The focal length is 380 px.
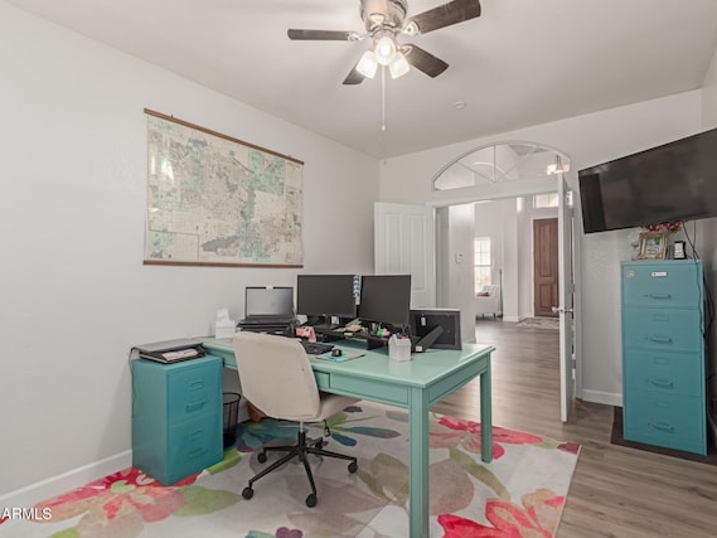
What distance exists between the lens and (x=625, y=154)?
3398 mm

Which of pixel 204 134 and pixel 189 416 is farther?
pixel 204 134

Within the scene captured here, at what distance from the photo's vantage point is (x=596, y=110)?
11.4ft

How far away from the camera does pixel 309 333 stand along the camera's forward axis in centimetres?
261

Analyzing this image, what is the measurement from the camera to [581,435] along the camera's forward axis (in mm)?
2873

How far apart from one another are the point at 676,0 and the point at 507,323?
768 cm

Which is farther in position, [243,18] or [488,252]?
[488,252]

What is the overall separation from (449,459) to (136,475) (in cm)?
202

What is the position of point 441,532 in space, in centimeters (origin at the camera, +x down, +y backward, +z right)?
(127, -180, 40)

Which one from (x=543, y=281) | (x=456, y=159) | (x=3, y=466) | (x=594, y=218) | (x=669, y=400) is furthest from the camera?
(x=543, y=281)

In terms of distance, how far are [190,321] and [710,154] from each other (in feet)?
12.2

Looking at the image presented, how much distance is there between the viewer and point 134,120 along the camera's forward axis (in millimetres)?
2597

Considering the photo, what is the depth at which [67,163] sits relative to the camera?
2.29 meters

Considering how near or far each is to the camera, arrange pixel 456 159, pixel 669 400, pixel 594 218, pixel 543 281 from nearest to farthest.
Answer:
pixel 669 400, pixel 594 218, pixel 456 159, pixel 543 281

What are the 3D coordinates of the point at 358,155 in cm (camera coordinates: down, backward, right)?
(-139, -461, 1)

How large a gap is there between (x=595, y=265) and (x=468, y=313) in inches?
106

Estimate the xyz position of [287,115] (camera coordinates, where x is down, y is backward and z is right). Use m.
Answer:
(-1.45, -3.57, -0.66)

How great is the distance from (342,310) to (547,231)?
8.20 m

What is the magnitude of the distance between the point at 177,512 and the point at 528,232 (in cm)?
958

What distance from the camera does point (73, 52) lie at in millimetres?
2331

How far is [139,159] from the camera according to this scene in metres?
2.62

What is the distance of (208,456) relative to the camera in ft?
8.02

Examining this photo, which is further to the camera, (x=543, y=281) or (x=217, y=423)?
(x=543, y=281)
